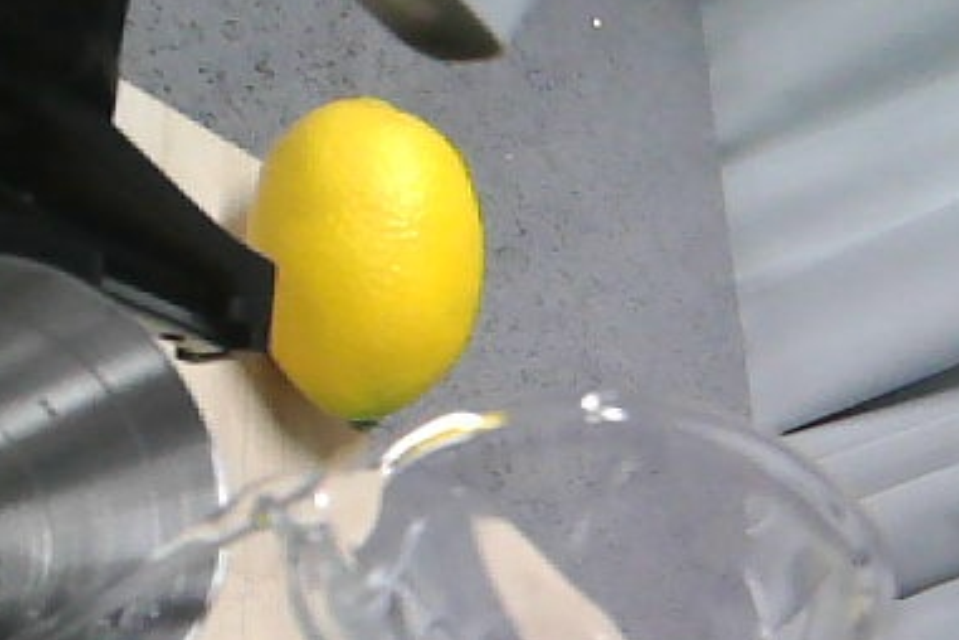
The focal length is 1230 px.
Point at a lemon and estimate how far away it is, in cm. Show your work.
Position in the image: (366, 215)
Edges: (339, 102), (399, 406)
Apparent size = √((399 - 339)² + (406 - 102)²) = 310 px
Real size ≈ 8.1 cm
Depth = focal length · real size / apparent size = 1230 · 8.1 / 310 = 32.1 cm
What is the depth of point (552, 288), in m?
0.538
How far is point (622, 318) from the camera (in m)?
0.590
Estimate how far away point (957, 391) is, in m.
0.657
